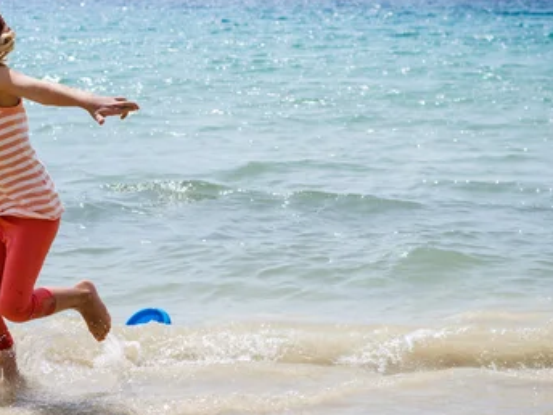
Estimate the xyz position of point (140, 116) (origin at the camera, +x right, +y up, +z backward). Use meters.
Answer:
(-1.73, 1.16, -13.97)

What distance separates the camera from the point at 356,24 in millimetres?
47816

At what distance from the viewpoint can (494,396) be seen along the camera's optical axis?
14.3ft

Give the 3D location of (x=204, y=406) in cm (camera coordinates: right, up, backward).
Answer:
(-27, -74, -413)

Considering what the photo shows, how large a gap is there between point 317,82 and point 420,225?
11395 millimetres

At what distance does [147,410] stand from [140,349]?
91 cm

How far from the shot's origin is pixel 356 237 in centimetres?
748

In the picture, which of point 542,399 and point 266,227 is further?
point 266,227

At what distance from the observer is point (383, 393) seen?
436cm

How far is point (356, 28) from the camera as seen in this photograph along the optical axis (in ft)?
146

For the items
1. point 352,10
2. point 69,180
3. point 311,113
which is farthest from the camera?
point 352,10

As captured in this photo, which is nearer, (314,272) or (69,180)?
(314,272)

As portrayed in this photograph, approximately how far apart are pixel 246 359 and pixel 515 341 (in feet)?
4.14

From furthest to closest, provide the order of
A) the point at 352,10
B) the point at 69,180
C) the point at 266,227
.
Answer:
1. the point at 352,10
2. the point at 69,180
3. the point at 266,227

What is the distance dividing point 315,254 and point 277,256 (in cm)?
25

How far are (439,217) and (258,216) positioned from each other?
51.8 inches

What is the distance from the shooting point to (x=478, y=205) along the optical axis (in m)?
8.61

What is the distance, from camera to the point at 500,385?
4.51m

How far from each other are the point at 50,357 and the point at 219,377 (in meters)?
0.85

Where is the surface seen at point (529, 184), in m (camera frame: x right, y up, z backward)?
(2.14, 0.20, -9.50)

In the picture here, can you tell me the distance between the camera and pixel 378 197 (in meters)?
8.72

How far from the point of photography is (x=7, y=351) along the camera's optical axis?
446 centimetres
